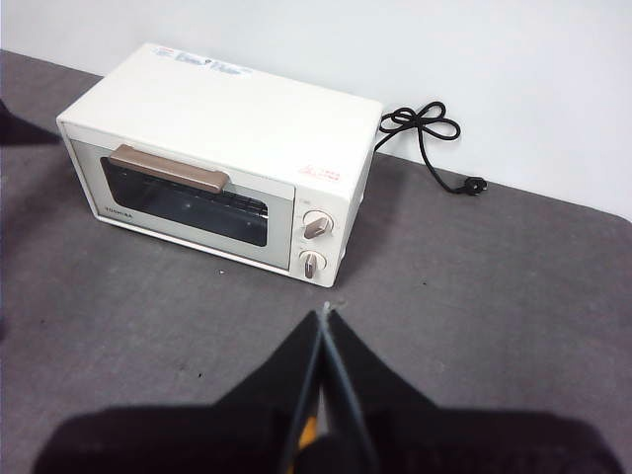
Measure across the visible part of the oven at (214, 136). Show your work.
Real span: about 26.8 cm
Endpoints: (186, 246), (234, 65)
Span in pixels = sqrt((234 - 186)^2 + (246 - 65)^2) = 187 px
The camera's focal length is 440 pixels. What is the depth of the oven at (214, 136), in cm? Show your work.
Depth = focal length * real span / span in pixels = 440 * 26.8 / 187 = 63.1 cm
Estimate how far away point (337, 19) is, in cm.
73.3
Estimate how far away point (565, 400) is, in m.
0.586
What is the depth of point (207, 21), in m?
0.795
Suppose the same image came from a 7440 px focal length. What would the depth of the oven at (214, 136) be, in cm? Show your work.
Depth = focal length * real span / span in pixels = 7440 * 26.8 / 187 = 1066.3 cm
